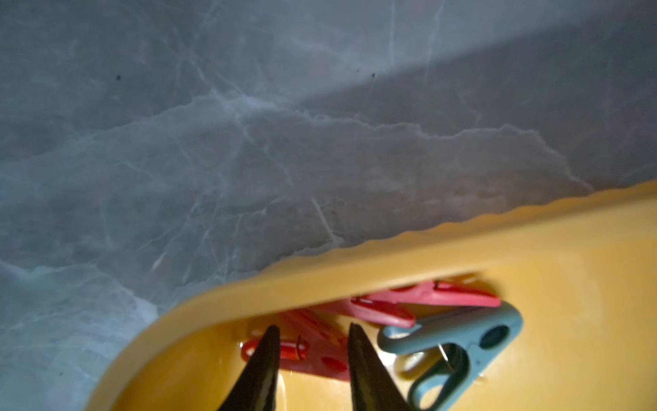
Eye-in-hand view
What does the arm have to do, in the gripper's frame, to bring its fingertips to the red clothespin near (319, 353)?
You'd move 0.1 cm right, 0.6 cm down and 0.3 cm back.
